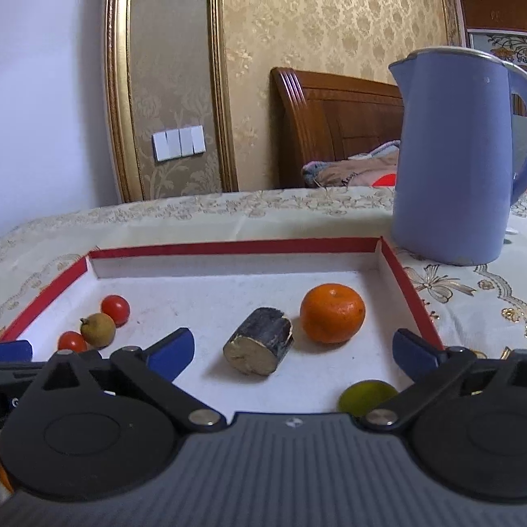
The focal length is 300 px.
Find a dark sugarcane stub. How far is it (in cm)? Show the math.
Pixel: (257, 346)
Endpoints: (239, 326), (283, 357)
Apparent span = √((283 − 239)² + (357 − 326)²) = 54 px
Actual span ≈ 3.2 cm
Depth = focal length × actual span / apparent span = 300 × 3.2 / 54 = 17.8 cm
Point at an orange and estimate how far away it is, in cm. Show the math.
Pixel: (332, 310)
Endpoints: (300, 313), (365, 313)
Apparent span = 365 − 300 = 65 px
Actual span ≈ 4.3 cm
Depth = focal length × actual span / apparent span = 300 × 4.3 / 65 = 19.8 cm
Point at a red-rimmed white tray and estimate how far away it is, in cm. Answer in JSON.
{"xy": [205, 288], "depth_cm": 27.4}
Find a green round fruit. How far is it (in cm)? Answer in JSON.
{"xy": [363, 396], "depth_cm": 13.1}
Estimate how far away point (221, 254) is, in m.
0.286
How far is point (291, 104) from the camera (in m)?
1.063
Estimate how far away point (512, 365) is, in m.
0.067
